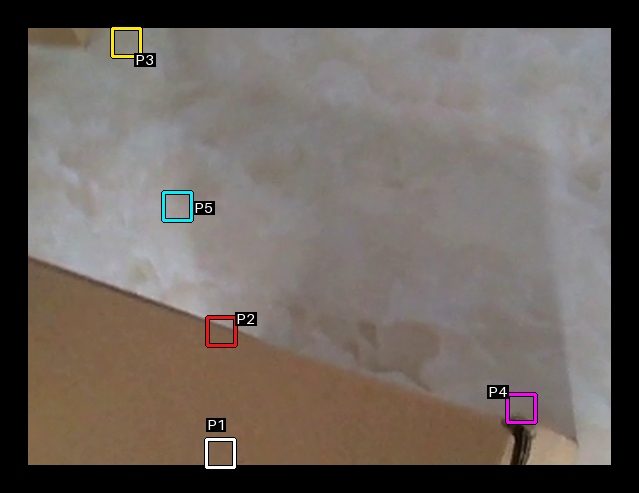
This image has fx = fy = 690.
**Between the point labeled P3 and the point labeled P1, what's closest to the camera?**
Pretty sure it's the point labeled P1.

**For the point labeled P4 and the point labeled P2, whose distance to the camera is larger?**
I'd go with the point labeled P4.

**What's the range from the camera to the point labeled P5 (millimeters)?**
Around 371 millimetres.

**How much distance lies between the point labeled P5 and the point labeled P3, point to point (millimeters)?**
114 millimetres or so.

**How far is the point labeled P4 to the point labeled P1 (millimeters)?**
approx 163 millimetres

